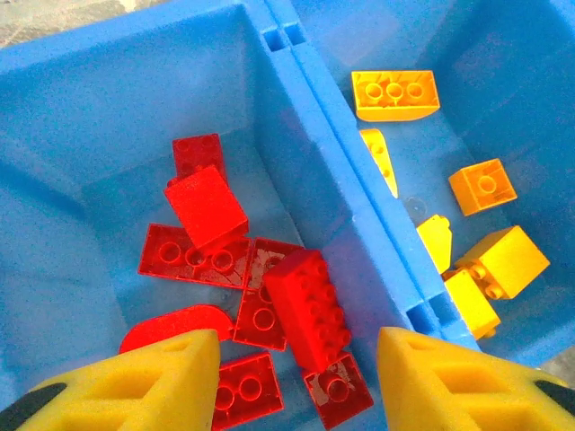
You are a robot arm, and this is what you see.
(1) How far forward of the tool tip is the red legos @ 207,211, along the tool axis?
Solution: 0.104 meters
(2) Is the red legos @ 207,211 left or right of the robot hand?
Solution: left
